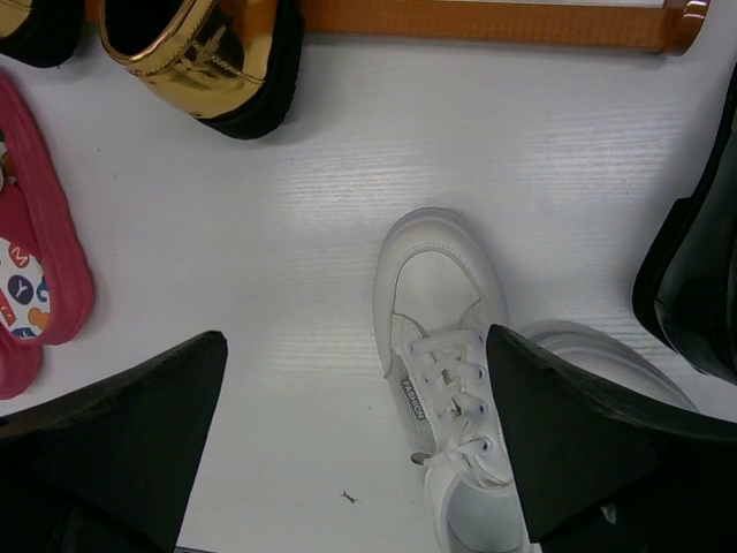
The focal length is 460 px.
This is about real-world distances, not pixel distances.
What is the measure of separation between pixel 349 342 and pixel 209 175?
16.8 cm

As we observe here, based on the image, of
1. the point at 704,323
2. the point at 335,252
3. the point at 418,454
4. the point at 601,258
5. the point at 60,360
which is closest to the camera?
the point at 704,323

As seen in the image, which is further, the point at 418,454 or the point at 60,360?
the point at 60,360

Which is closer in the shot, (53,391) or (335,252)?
(335,252)

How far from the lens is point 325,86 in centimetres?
31.6

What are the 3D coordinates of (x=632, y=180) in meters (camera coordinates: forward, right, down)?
(0.278, 0.161, -0.061)

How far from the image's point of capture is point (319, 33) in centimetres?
31.0

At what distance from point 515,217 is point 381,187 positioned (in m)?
0.09

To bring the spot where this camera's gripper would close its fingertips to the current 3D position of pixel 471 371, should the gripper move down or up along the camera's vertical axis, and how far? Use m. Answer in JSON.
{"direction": "down", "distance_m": 0.032}

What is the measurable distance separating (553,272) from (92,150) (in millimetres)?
372

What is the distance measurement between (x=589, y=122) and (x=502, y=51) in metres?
0.07

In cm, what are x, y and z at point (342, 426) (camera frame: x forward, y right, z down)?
(35.7, -2.2, 11.5)

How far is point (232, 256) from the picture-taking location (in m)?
0.36

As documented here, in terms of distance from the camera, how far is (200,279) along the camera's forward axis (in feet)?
1.20

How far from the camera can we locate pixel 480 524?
11.39 inches

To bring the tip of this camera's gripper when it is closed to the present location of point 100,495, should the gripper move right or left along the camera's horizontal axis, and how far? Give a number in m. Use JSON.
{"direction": "left", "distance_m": 0.043}

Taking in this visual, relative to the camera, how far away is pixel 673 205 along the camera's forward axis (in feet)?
0.90

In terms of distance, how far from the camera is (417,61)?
0.30 m

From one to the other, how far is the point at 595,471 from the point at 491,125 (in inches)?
10.06

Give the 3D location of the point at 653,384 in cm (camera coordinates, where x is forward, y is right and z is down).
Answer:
(26.5, 16.6, 6.2)

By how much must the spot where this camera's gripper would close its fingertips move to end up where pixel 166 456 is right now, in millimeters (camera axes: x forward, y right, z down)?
(-43, -43, 22)

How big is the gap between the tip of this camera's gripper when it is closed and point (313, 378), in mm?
218

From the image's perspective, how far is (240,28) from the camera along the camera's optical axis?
233 mm

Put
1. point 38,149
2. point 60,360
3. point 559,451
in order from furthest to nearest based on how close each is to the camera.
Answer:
point 60,360, point 38,149, point 559,451

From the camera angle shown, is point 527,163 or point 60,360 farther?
point 60,360

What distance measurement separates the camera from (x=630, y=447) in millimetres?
68

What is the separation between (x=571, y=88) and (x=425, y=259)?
0.460 ft
